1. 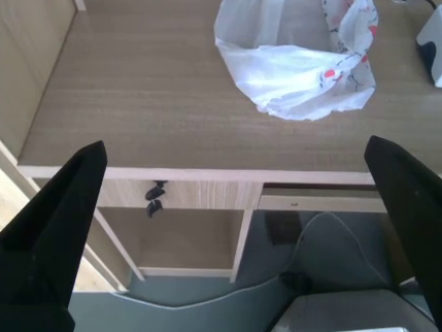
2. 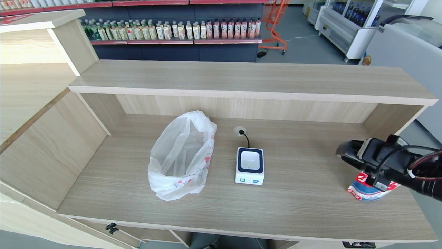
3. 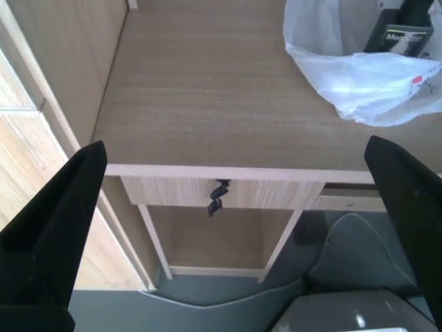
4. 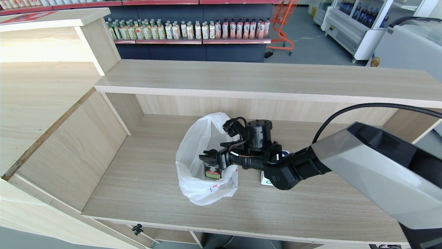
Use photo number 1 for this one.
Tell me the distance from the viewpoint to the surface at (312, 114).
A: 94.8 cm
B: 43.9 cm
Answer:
B: 43.9 cm
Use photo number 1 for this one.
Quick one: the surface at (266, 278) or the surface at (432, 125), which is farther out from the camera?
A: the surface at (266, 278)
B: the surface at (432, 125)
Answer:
A: the surface at (266, 278)
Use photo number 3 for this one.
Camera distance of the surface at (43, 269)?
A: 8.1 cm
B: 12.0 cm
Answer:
A: 8.1 cm
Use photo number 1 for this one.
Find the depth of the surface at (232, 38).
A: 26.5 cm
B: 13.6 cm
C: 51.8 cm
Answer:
C: 51.8 cm
